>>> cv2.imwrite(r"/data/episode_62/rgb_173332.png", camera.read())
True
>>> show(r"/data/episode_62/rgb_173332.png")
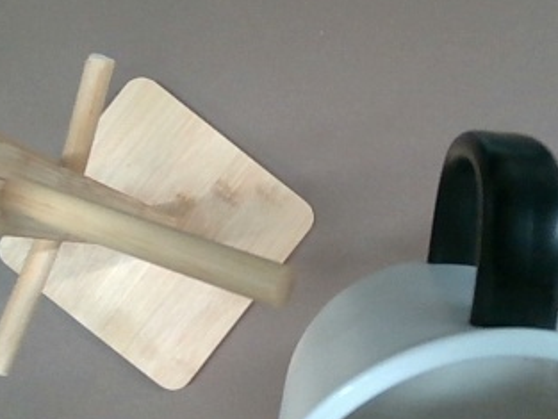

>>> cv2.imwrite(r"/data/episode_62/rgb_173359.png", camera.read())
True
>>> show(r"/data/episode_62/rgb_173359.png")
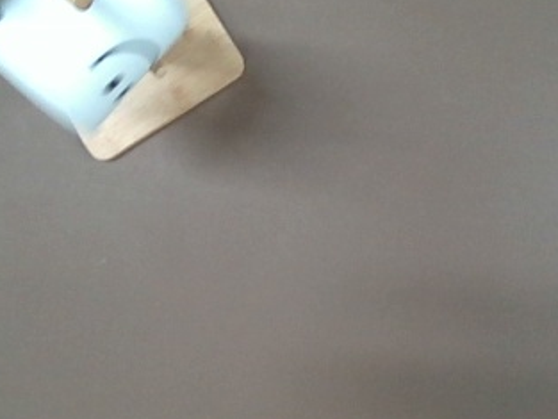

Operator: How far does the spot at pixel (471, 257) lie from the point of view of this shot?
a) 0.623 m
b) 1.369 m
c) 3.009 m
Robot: a
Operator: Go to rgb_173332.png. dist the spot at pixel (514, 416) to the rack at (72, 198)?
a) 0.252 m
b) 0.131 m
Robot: b
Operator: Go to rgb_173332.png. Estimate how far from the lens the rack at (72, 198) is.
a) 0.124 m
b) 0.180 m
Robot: b
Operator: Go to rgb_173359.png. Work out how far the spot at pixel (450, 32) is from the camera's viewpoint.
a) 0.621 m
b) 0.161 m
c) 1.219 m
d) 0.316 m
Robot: a
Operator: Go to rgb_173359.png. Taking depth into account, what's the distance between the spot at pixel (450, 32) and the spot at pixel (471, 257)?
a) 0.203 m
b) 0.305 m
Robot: a
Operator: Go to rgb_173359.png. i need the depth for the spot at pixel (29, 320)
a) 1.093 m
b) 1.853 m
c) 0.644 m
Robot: c
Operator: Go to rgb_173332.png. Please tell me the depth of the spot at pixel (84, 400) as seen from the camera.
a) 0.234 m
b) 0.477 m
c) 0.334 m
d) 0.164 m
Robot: b
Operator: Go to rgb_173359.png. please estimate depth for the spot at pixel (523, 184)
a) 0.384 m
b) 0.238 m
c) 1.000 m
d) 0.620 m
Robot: d
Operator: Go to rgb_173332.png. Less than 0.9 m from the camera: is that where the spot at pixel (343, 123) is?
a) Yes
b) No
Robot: a
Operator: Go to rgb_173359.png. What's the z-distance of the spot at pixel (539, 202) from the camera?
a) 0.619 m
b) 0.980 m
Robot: a
